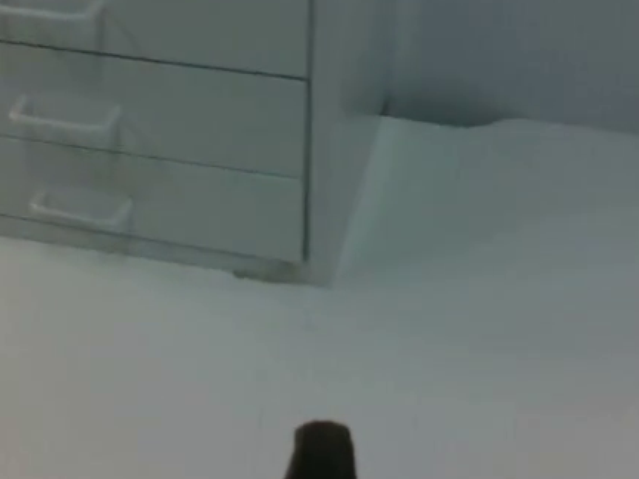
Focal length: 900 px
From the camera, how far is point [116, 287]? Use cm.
63.6 centimetres
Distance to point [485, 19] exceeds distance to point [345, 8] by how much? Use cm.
20.8 centimetres
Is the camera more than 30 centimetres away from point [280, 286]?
Yes
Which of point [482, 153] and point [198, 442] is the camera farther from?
Point [482, 153]
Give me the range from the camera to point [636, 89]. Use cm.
73.5 centimetres
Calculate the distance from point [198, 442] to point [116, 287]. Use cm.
14.8 centimetres
